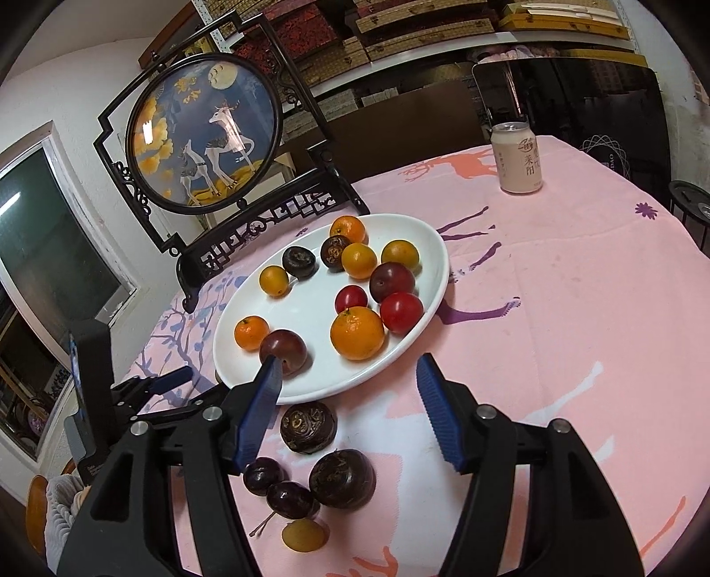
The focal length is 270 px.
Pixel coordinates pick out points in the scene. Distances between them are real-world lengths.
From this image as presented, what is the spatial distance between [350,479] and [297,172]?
1244 mm

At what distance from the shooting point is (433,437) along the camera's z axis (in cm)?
14.6

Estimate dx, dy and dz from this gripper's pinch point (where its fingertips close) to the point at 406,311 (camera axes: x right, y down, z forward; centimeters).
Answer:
(3.8, -2.1, 6.2)

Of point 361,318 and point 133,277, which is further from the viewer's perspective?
point 133,277

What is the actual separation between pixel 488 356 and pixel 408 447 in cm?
8.2

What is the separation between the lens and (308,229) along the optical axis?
0.487 meters

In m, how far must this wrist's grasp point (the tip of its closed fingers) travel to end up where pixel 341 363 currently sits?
0.089

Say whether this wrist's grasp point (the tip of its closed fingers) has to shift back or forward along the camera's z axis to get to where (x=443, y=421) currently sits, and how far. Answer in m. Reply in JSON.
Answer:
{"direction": "back", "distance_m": 0.046}

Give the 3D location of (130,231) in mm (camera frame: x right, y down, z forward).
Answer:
(-1105, -291, 1010)

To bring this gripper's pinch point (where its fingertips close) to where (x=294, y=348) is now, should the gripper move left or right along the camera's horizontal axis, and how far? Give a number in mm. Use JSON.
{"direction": "left", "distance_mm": 47}

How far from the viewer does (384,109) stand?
91.7 centimetres

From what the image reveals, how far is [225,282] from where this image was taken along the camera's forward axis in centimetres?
46.1

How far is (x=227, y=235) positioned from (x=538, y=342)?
514mm

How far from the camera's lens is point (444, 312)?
0.716 ft

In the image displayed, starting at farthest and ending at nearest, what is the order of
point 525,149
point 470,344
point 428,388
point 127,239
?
point 127,239
point 525,149
point 470,344
point 428,388

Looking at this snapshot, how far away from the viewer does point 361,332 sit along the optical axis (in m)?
0.191

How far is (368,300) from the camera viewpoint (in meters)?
0.263

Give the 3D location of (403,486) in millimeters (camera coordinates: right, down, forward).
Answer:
(31, 117, 129)

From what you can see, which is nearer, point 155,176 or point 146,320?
point 155,176

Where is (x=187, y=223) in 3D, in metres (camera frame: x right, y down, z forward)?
(-0.936, -0.377, 1.332)

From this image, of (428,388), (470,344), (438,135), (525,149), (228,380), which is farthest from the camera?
(438,135)

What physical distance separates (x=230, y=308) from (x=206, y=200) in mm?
253

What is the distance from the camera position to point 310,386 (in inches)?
8.17

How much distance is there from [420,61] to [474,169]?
82.6 centimetres

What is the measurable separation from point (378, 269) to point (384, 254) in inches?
1.26

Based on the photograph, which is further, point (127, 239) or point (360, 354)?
point (127, 239)

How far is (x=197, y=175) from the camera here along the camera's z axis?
1.333 feet
